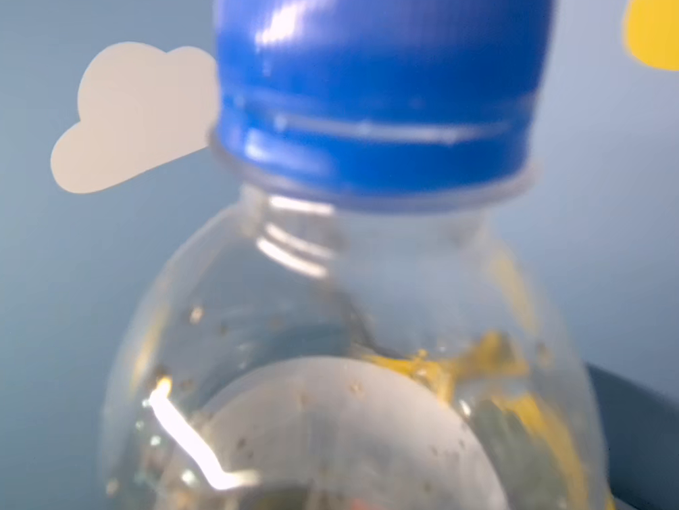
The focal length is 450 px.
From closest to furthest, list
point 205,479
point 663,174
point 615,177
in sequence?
point 205,479 → point 663,174 → point 615,177

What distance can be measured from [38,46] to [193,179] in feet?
0.772

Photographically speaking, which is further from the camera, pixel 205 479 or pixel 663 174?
pixel 663 174

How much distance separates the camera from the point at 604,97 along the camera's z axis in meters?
0.341

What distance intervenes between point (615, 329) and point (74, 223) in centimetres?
60.9

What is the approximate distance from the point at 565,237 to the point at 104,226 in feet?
1.758

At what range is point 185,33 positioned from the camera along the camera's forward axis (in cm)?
58.1

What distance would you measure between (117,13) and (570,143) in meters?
0.529

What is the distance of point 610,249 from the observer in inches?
15.70

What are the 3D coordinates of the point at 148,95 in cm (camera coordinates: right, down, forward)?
(-25.3, -19.9, 57.4)

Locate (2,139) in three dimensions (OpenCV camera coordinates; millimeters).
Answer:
(-391, -126, 494)

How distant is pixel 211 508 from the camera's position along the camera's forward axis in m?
0.064

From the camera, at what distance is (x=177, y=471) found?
0.076 metres

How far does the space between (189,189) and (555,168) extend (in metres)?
0.463

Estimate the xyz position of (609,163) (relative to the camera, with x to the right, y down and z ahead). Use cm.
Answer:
(20.7, -6.8, 36.2)

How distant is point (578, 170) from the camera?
0.385 metres

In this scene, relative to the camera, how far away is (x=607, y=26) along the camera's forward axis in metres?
0.315

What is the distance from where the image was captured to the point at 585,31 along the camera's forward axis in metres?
0.328

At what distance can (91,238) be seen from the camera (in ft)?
1.875

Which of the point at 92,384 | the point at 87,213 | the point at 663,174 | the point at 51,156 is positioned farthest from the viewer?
the point at 92,384

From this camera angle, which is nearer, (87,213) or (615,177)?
(615,177)

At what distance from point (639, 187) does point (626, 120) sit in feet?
0.161

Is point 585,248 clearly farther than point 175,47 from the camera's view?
No
